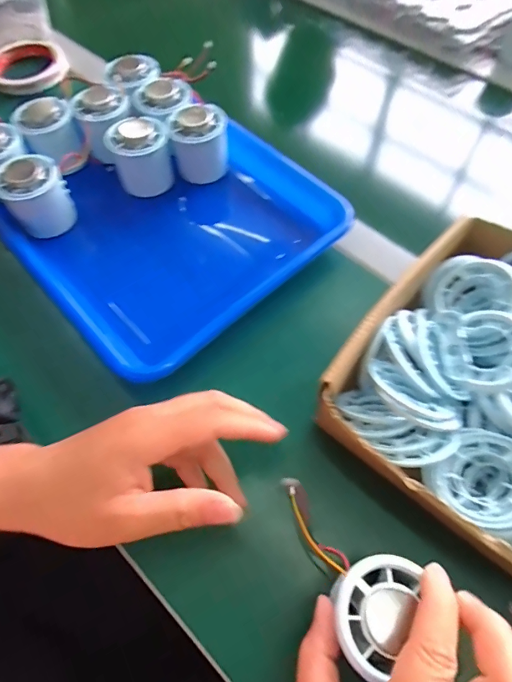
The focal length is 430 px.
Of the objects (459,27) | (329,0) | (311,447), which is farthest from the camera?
(329,0)

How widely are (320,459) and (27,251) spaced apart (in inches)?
13.45

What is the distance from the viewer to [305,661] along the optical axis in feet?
0.714

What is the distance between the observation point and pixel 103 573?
1.204 feet

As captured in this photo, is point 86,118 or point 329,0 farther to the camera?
point 329,0

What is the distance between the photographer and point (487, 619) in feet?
0.628

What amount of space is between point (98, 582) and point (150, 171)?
37.4 centimetres

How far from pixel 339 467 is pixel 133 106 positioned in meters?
0.389

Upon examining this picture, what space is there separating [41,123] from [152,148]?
4.43 inches

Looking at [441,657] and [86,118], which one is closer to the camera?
[441,657]

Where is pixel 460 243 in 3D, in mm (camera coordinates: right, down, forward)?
(159, -76, 331)

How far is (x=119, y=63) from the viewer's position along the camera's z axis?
1.454 ft

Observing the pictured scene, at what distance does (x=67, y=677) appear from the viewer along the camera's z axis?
1.147 feet

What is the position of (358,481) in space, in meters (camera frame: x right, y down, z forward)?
(0.079, 0.108, 0.329)

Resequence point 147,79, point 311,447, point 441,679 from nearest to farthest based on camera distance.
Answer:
1. point 441,679
2. point 311,447
3. point 147,79

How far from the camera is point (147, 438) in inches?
9.27

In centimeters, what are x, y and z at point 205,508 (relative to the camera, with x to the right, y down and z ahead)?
(-2.8, 9.1, 23.2)

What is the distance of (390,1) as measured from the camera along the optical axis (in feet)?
1.877

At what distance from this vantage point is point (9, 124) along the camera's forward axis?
15.68 inches

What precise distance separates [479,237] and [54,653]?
1.565 ft

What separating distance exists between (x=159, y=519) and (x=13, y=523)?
0.084 metres

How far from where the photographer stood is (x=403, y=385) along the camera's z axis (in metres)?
0.294

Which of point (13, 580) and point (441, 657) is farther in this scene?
point (13, 580)
